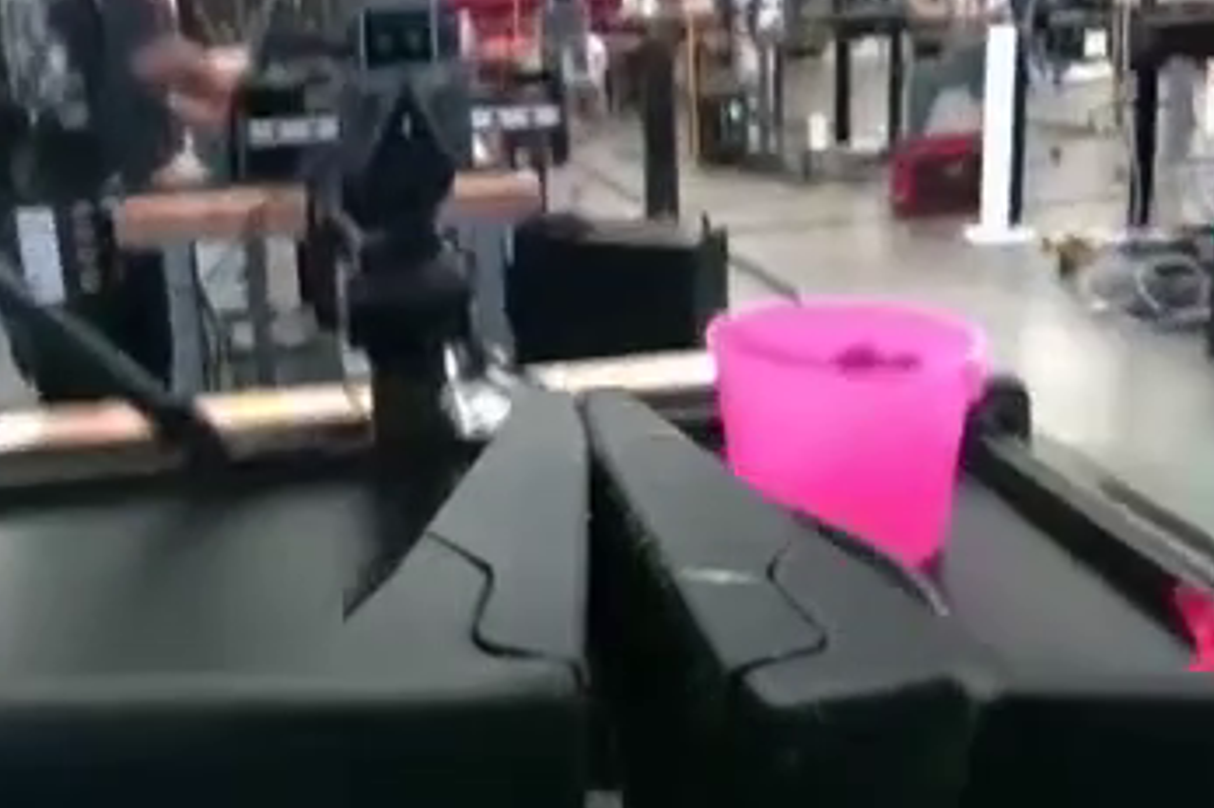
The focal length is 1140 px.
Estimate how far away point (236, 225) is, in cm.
204.3
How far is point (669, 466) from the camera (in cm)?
8.5
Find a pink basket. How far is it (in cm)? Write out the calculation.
Location: (844, 414)
Endpoints: (717, 384), (961, 445)
Size in pixels = sqrt((961 - 717)^2 + (445 - 384)^2) = 252 px
True size ≈ 12.9 cm
Depth = focal length * true size / size in pixels = 1140 * 12.9 / 252 = 58.4 cm
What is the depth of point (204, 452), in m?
0.791
